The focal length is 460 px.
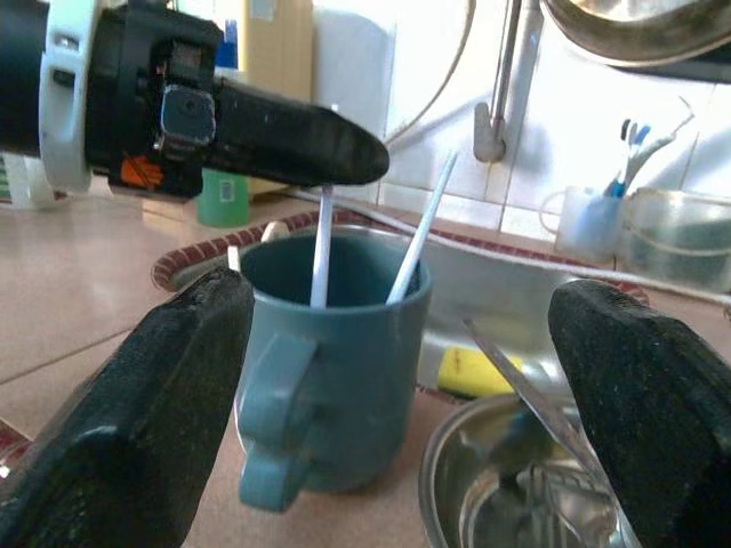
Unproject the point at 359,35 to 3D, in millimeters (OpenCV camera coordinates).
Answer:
(-10, -334, 663)

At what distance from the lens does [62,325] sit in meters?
0.306

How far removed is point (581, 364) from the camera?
8.7 centimetres

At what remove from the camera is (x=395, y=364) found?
6.75 inches

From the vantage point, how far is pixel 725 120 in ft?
1.622

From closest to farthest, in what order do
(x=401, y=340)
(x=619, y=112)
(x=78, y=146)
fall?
1. (x=78, y=146)
2. (x=401, y=340)
3. (x=619, y=112)

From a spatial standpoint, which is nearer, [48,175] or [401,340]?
[48,175]

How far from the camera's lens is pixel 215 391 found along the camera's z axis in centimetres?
7.7

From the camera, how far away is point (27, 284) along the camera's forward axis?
14.02 inches

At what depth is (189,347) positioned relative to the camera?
0.217 feet

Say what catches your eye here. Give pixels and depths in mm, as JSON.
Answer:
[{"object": "mug", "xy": [331, 376], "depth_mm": 153}]

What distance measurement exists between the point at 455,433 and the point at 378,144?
0.130 meters

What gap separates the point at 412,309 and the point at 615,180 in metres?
0.432

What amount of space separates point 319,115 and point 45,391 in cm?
21.1

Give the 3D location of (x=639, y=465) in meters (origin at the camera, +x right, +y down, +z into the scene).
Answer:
(0.042, 0.030, 0.070)

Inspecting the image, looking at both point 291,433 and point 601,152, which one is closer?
point 291,433

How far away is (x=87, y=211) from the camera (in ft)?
1.808

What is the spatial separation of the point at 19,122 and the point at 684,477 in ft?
0.542
